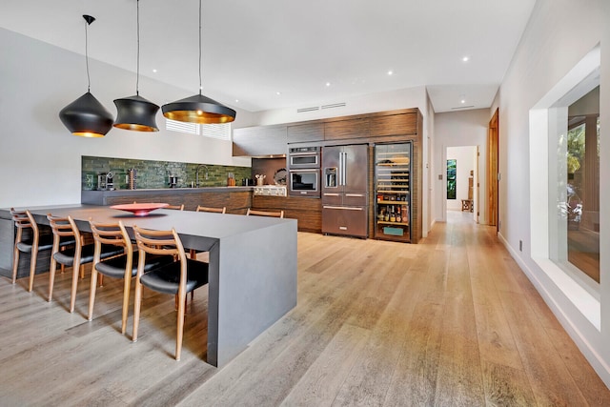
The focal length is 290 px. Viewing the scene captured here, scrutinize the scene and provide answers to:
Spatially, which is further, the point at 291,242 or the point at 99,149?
the point at 99,149

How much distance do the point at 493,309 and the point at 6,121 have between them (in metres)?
5.80

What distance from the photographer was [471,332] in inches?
85.0

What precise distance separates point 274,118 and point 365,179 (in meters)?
3.24

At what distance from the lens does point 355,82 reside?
5531mm

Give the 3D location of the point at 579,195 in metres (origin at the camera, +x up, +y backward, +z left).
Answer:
(0.07, -2.54, -2.37)

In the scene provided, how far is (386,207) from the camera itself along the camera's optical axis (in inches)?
223

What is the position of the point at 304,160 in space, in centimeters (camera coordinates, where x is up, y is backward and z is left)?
(92, -635, 1)

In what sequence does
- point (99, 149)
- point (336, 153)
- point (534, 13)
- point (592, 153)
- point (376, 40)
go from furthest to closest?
point (336, 153) > point (99, 149) > point (376, 40) > point (534, 13) > point (592, 153)

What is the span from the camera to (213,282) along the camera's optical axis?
1.76m

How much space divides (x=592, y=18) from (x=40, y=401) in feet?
12.4

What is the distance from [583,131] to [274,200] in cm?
529

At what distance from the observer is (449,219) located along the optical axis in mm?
8703

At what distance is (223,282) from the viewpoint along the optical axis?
69.4 inches

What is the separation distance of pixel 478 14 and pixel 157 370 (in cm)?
450

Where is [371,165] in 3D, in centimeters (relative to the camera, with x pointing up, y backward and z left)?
(72, -558, -125)

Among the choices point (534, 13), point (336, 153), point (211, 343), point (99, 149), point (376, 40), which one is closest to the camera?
point (211, 343)

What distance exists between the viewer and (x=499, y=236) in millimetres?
5559

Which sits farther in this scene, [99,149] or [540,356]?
[99,149]

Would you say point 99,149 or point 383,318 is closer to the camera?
point 383,318

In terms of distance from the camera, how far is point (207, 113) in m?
2.90

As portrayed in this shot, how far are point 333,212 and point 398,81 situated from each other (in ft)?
9.00

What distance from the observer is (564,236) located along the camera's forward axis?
9.47 ft
